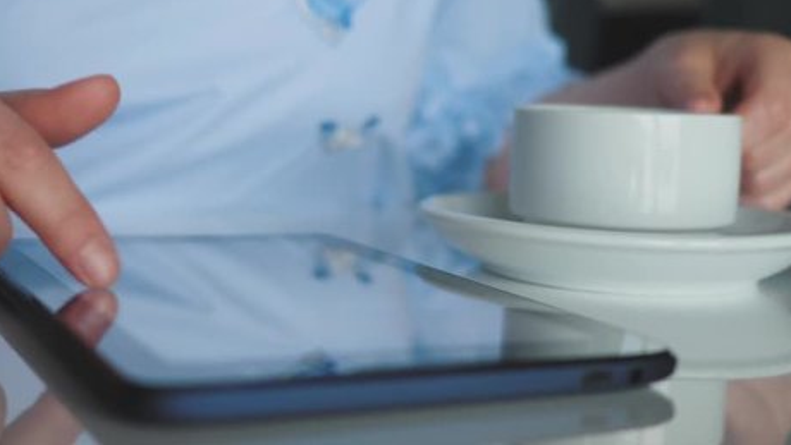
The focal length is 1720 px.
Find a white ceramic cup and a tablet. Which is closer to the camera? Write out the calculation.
White ceramic cup: pixel (625, 167), depth ≈ 65.4 cm
Tablet: pixel (306, 334), depth ≈ 50.4 cm
Comparison: 50.4 < 65.4
Closer to the camera: tablet
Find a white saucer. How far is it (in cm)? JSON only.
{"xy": [625, 248], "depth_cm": 60.5}
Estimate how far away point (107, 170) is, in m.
0.911
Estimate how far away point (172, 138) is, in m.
0.918
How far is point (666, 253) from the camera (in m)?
0.609
